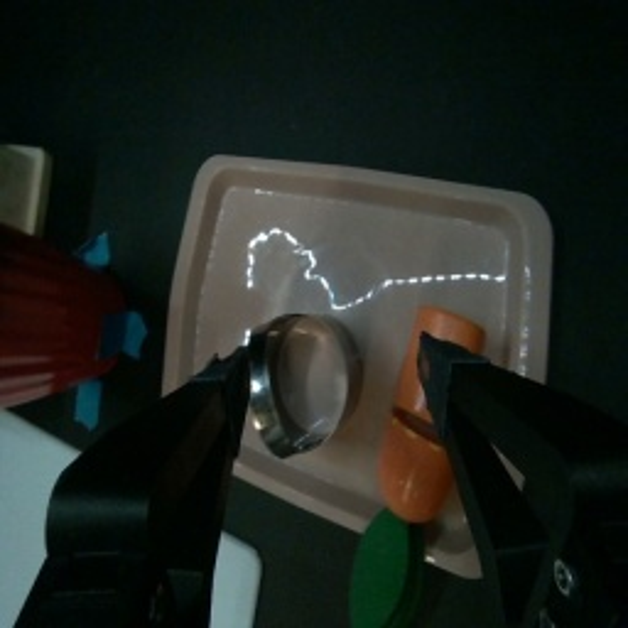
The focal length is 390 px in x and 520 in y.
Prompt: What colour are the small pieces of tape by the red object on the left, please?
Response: The small pieces of tape are blue.

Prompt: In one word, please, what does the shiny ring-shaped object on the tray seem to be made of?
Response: Metal

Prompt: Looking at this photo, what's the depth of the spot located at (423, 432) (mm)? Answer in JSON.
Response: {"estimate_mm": 162}

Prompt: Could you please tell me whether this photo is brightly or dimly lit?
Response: The photo is dimly lit, with a very dark background.

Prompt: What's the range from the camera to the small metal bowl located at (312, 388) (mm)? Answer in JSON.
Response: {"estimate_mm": 202}

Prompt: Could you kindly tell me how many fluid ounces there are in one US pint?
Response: There are 16 US fluid ounces in one US pint.

